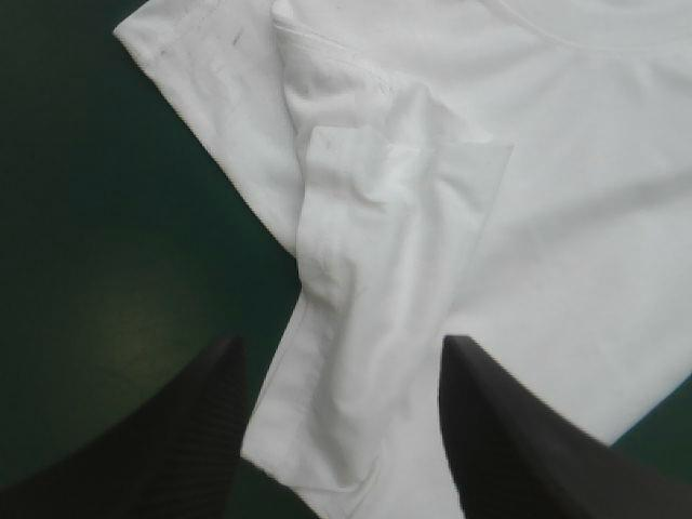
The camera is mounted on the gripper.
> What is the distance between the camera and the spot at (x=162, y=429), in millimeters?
79 mm
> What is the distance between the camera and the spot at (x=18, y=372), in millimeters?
267 mm
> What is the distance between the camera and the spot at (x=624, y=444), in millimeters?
275 mm
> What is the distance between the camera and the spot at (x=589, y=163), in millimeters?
268 mm
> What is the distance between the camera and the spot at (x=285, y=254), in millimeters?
268 mm
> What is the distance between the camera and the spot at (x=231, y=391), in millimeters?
105 mm
